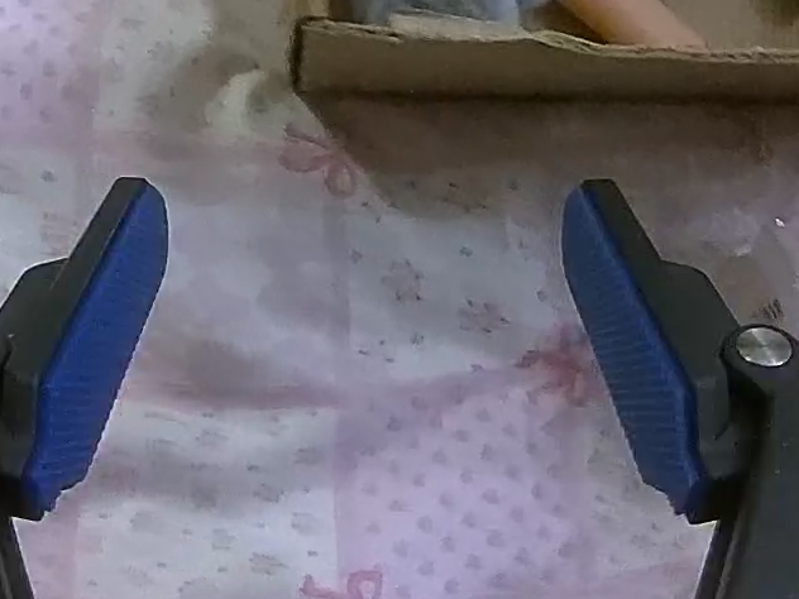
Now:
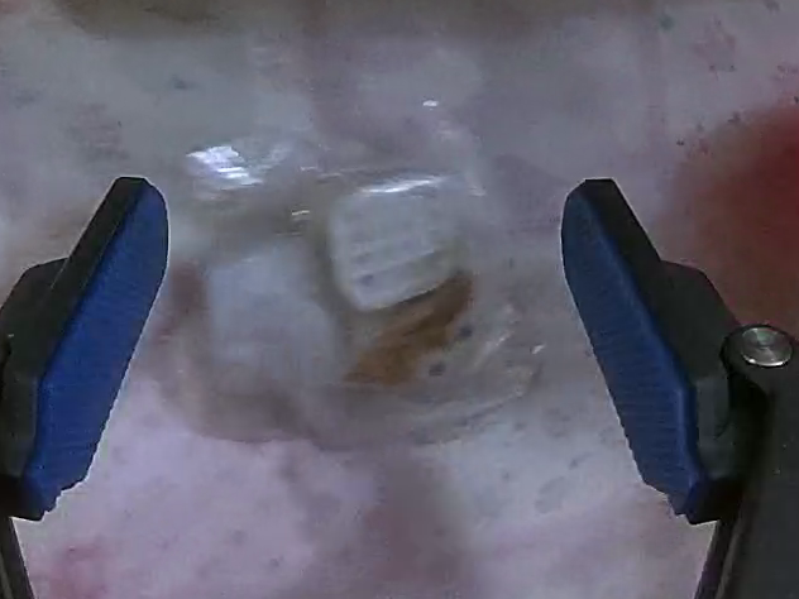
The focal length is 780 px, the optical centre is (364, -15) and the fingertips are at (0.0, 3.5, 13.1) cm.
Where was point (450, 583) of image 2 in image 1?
[616, 598]
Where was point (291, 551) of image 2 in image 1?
[510, 573]
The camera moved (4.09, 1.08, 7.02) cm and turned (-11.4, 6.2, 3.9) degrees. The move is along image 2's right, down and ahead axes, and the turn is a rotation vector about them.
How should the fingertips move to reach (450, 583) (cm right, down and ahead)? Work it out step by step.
Match in image 1: (616, 598)
Lens distortion: too large to triangulate
Depth ≈ 11.4 cm
Right of the camera ≈ 1.6 cm
Down from the camera ≈ 11.2 cm
Offset = (right, down, depth) − fingertips = (1.6, 11.2, 11.4) − (0.0, 3.5, 13.1) = (1.6, 7.7, -1.7) cm
Between the fingers? no
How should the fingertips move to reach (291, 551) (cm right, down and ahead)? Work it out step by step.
Match in image 1: (510, 573)
Lens distortion: too large to triangulate
Depth ≈ 11.3 cm
Right of the camera ≈ -1.3 cm
Down from the camera ≈ 10.2 cm
Offset = (right, down, depth) − fingertips = (-1.3, 10.2, 11.3) − (0.0, 3.5, 13.1) = (-1.3, 6.7, -1.8) cm
Between the fingers? no
